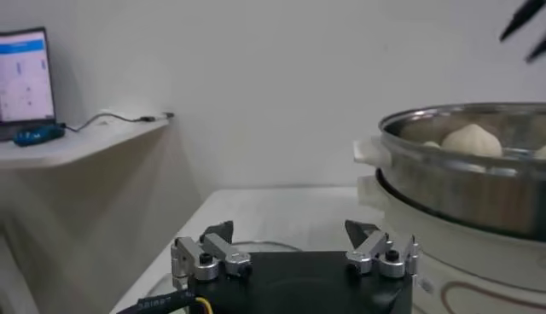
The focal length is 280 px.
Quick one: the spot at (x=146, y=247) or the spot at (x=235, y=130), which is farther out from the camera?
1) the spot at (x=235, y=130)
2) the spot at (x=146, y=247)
2
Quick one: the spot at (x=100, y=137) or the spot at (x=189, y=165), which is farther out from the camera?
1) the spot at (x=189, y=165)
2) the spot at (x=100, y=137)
1
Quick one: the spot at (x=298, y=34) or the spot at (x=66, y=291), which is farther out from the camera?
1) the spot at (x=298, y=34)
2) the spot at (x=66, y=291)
2
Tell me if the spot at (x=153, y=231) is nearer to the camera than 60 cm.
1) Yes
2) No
2
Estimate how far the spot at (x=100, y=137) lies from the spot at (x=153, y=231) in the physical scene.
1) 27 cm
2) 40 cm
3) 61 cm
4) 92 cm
2
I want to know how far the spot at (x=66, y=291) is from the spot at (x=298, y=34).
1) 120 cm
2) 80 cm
1
